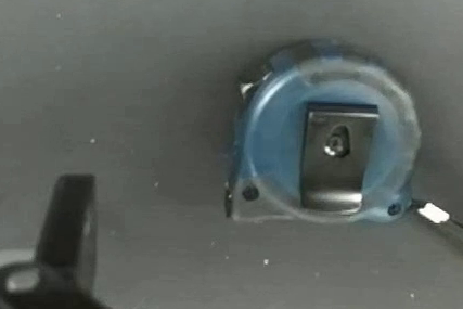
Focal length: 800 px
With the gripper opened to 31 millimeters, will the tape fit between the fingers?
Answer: No.
